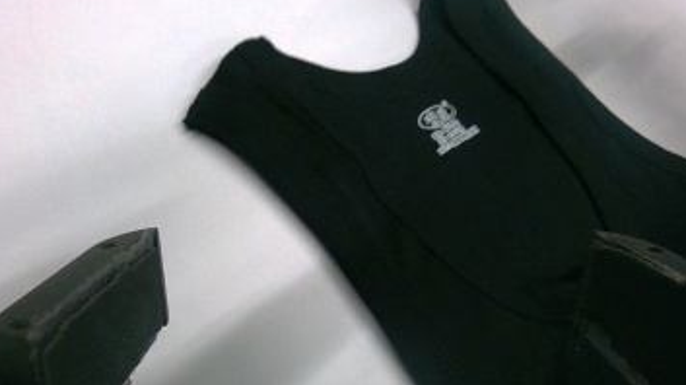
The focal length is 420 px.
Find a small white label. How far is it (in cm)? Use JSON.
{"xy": [445, 127], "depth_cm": 19.9}
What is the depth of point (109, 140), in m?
0.149
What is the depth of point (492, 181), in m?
0.194
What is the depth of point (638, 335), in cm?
7.5
